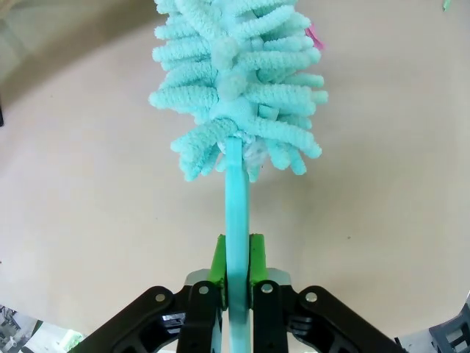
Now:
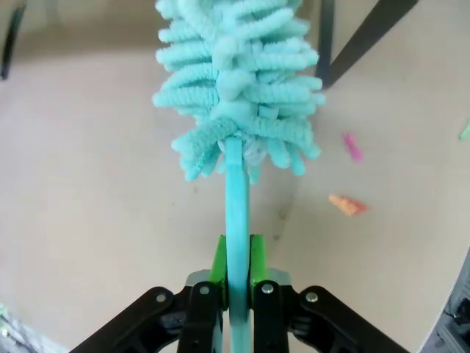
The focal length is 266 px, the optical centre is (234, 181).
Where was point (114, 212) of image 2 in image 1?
[139, 198]
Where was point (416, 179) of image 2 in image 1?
[415, 64]
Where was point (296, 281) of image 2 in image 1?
[333, 203]
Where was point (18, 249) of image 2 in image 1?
[70, 271]
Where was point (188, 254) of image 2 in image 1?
[220, 211]
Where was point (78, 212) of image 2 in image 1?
[109, 211]
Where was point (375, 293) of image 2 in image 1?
[417, 193]
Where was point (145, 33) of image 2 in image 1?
[106, 27]
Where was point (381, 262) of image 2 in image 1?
[412, 159]
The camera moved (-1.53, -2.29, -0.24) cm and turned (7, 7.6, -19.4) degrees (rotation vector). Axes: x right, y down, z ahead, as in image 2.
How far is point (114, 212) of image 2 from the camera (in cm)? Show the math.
Match in image 1: (139, 198)
Lens distortion: too large to triangulate
Depth by eye ≈ 24.8 cm
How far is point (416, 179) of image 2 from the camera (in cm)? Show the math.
Match in image 1: (415, 64)
Lens distortion: too large to triangulate
Depth by eye ≈ 20.3 cm
